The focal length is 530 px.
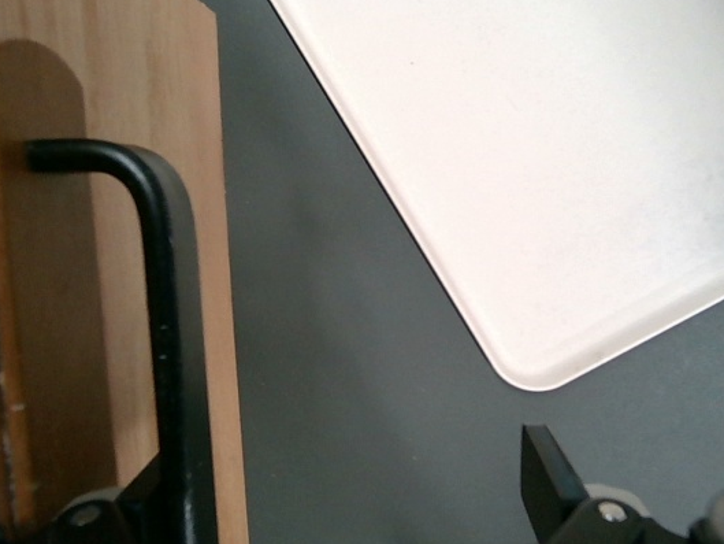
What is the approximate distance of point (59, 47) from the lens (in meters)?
0.136

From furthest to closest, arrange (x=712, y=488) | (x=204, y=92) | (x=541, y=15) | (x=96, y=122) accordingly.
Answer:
(x=712, y=488), (x=541, y=15), (x=204, y=92), (x=96, y=122)

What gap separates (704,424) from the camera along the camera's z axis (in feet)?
1.199

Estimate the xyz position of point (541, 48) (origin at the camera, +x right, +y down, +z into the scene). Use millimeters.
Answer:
(121, -151, 344)

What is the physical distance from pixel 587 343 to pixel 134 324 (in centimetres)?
31.2

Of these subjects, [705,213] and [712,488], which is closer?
[705,213]

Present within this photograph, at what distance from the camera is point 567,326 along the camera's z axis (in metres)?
0.370

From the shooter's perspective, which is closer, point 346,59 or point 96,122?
point 96,122

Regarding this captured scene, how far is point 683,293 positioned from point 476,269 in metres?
0.144

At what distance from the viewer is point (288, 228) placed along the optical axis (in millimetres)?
394

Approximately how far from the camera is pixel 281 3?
366mm

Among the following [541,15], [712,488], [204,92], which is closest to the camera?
[204,92]

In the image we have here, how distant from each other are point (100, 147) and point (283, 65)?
0.935 feet

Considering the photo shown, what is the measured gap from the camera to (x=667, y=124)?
1.107 ft

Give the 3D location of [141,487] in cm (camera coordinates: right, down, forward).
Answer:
(-4.6, 4.5, 11.5)

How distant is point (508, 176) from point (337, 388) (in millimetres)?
203

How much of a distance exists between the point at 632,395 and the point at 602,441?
0.136 feet

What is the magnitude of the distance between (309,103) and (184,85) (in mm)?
185

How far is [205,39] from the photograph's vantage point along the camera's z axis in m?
0.220

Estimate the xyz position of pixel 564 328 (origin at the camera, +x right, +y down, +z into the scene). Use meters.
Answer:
(0.145, 0.040, 0.371)

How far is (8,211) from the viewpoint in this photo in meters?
0.115

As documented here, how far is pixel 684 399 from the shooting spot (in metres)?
0.365
